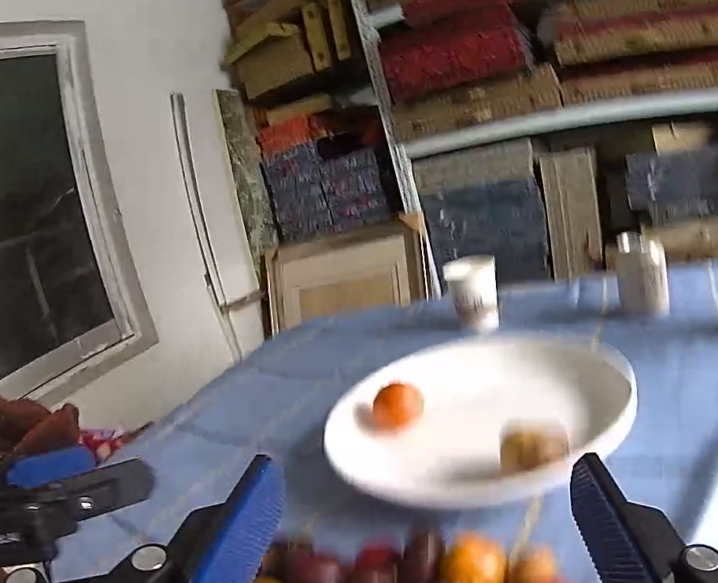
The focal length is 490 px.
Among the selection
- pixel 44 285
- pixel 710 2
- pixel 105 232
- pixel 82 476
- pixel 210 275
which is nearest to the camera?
pixel 82 476

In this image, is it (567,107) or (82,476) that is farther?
(567,107)

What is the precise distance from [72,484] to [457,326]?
1.889 ft

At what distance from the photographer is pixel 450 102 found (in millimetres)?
1392

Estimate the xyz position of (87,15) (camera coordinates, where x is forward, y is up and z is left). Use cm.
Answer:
(130.2, 97.5, 98.2)

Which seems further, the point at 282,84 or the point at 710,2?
the point at 282,84

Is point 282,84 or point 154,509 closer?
point 154,509

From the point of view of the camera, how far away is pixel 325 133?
1837 mm

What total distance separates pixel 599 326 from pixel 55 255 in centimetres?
151.7

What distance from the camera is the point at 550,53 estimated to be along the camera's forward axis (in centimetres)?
125.2

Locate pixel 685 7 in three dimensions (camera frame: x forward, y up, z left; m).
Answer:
(0.994, 0.869, -0.895)

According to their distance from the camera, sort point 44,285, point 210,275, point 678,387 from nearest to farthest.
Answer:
point 678,387, point 44,285, point 210,275

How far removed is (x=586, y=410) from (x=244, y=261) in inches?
63.53

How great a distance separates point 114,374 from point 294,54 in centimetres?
127.9

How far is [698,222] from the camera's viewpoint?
44.24 inches

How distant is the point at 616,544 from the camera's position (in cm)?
7.3

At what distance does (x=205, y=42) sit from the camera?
1.733 meters

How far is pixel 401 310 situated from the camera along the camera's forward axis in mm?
822

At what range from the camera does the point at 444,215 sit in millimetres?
1554

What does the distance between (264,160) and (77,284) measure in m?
0.887

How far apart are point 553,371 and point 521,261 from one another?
43.58 inches

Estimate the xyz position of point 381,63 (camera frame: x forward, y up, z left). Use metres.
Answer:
(1.436, 0.733, -0.051)

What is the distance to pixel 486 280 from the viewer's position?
2.059 ft
